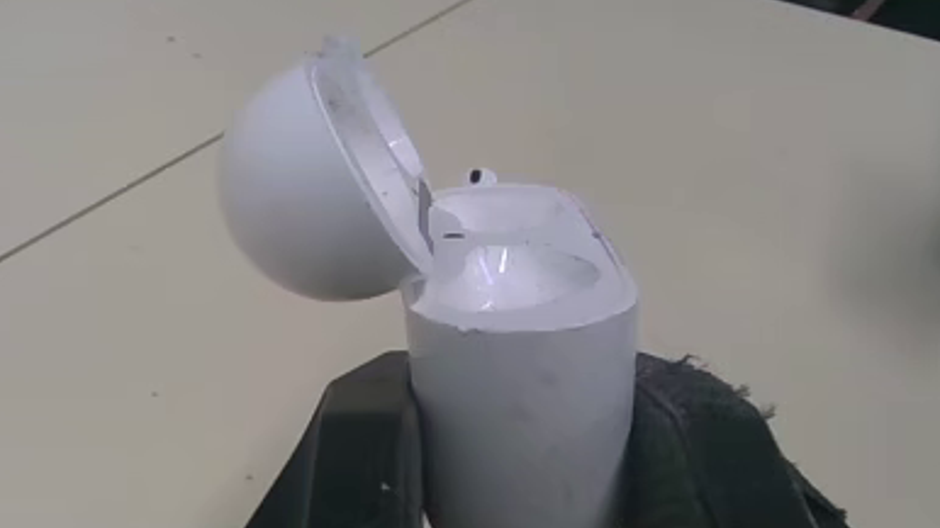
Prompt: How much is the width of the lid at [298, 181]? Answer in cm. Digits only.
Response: 1.8

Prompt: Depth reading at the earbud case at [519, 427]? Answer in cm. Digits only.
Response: 7.6

